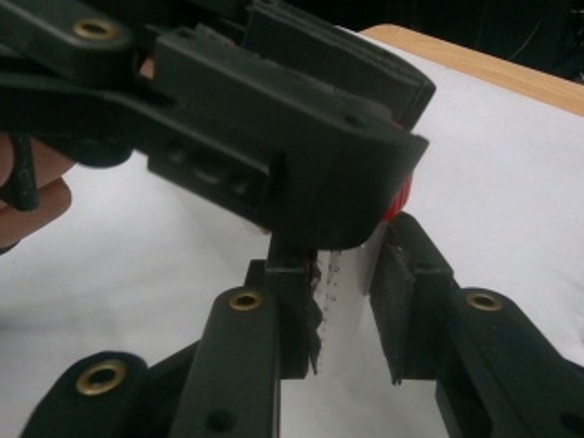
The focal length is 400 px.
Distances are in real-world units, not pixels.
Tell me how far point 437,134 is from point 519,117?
0.079 meters

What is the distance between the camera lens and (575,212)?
0.875 feet

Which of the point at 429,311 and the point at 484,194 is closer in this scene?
the point at 429,311

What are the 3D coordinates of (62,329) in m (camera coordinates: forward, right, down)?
(0.248, -0.142, 0.069)

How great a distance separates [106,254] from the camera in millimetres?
290

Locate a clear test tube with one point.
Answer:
(344, 283)

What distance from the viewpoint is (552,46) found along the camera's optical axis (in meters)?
1.289

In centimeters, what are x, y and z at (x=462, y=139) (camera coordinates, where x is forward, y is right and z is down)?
(34.0, 14.8, -6.9)

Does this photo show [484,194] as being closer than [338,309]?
No

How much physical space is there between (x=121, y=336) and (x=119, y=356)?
189mm

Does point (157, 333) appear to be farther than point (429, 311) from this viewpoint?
Yes

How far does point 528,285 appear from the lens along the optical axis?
0.231 meters

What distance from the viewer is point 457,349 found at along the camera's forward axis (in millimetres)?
83

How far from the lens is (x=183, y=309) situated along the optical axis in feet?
0.815

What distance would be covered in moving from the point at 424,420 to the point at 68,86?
0.656 feet

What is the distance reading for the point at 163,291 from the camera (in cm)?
26.1

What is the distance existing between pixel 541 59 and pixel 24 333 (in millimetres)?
1605

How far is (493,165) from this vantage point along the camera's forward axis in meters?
0.312
